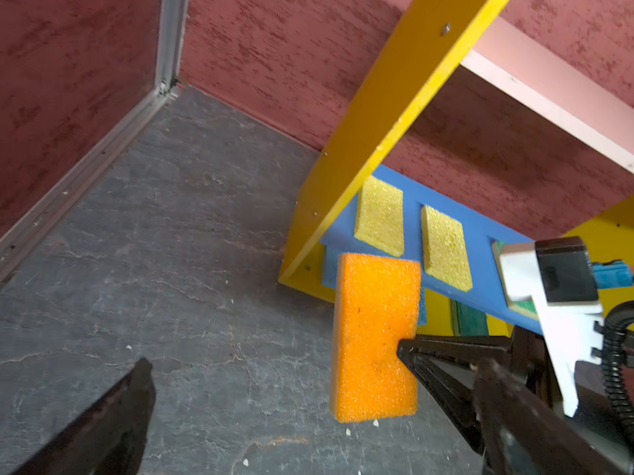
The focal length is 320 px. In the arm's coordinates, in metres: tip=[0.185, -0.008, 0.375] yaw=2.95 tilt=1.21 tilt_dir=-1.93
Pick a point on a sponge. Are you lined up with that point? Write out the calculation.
Sponge: at (376, 308)
Where the gripper would land if lowered straight down: (171, 465)
Gap right in the image ~ 0.107 m
Gap up in the image ~ 0.082 m
Image right, in the arm's axes = (cos(yaw), sin(yaw)) = (cos(2.95), sin(2.95)) = (-0.982, 0.190)
Image up, in the arm's axes = (-sin(yaw), cos(yaw)) = (-0.190, -0.982)
Move = gap right * image right + gap up * image up = 0.107 * (-0.982, 0.190) + 0.082 * (-0.190, -0.982) = (-0.121, -0.060) m
New position = tip + move = (0.185, -0.008) + (-0.121, -0.060) = (0.064, -0.068) m
Length of the move = sqrt((-0.121)**2 + (-0.060)**2) = 0.135 m
Lined up (within 0.02 m)? 0.135 >= 0.02, so no
